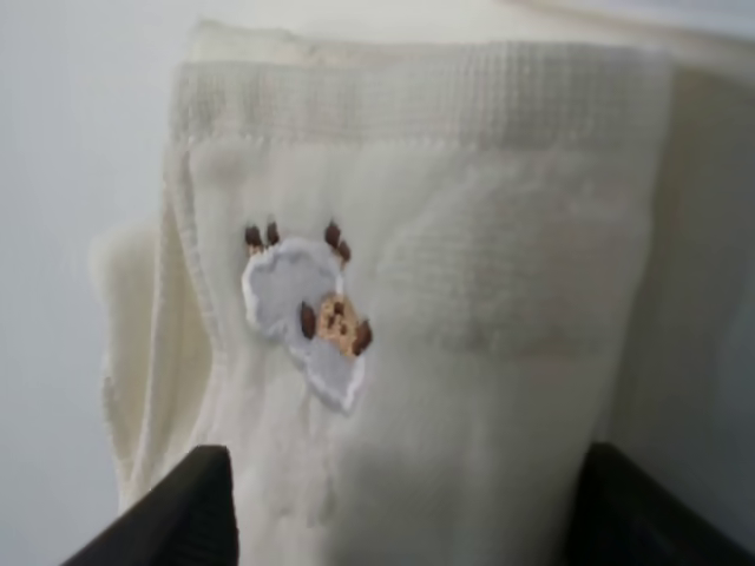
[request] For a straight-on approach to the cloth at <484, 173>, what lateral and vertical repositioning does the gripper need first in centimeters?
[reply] Right: 1.3 centimeters and up: 4.9 centimeters.
